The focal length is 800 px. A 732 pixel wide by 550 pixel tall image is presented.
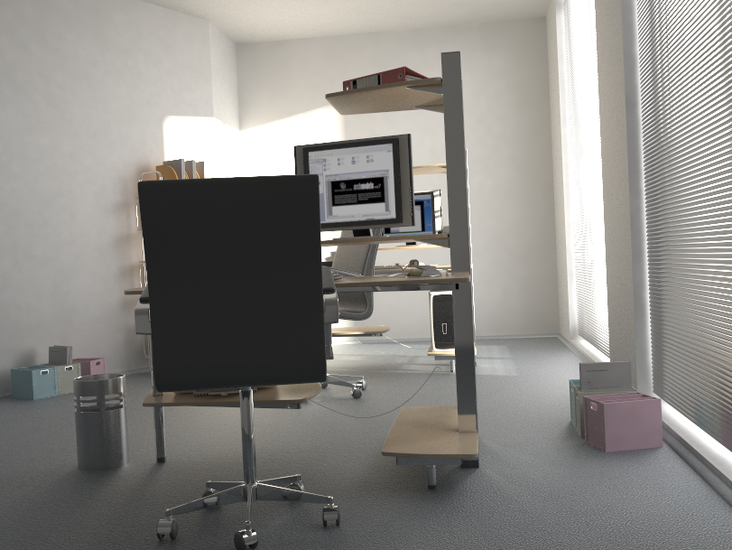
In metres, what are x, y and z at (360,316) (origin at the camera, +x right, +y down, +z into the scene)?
(-0.03, 0.24, 4.72)

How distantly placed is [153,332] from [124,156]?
440 cm

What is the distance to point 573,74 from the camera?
6.22 m

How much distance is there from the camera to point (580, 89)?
595 centimetres

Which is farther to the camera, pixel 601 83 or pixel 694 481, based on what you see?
pixel 601 83

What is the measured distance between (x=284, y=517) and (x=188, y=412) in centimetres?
208

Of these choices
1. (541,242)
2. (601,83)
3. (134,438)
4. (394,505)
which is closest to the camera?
(394,505)

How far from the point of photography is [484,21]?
24.7 feet

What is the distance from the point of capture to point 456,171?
9.85 feet

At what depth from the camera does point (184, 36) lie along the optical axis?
685cm

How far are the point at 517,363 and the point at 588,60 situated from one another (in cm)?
217

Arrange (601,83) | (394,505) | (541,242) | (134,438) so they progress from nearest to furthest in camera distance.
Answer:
(394,505) → (134,438) → (601,83) → (541,242)

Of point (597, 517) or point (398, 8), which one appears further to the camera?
point (398, 8)

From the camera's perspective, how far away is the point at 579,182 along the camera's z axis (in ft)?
20.6

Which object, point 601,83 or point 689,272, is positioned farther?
point 601,83

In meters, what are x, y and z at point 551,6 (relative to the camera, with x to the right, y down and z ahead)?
(1.62, -2.35, 7.05)

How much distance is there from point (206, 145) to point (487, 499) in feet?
16.8

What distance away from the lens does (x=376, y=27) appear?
24.8 ft

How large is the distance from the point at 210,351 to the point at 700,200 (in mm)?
1899

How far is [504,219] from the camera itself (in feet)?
24.9

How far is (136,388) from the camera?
5471mm

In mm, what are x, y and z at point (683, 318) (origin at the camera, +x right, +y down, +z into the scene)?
(1304, 178, 3298)

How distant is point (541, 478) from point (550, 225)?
496 cm
